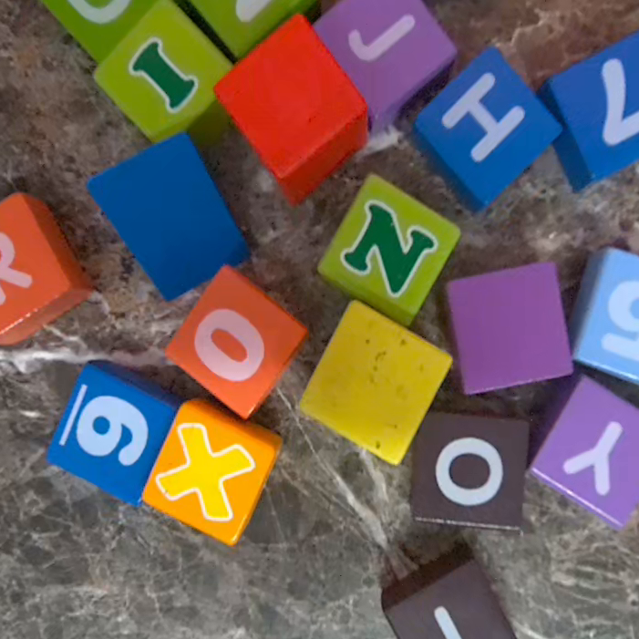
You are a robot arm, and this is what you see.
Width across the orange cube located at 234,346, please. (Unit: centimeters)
Roughly 3.0cm
